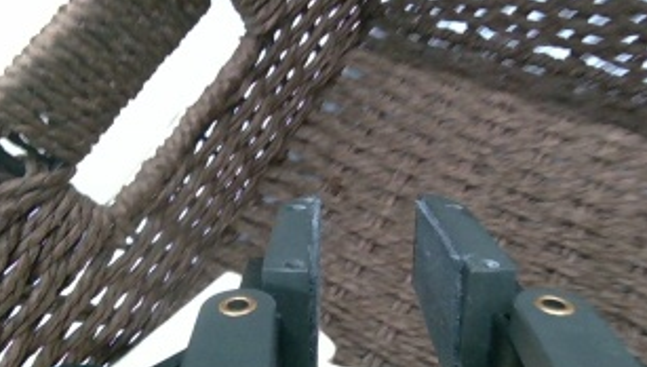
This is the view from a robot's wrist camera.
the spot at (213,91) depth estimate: 6.4 in
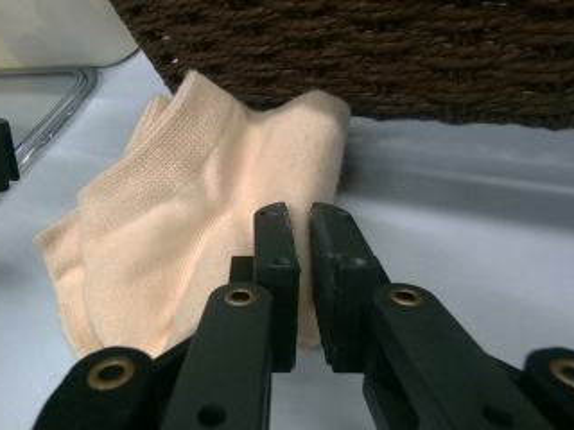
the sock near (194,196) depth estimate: 4.0 in
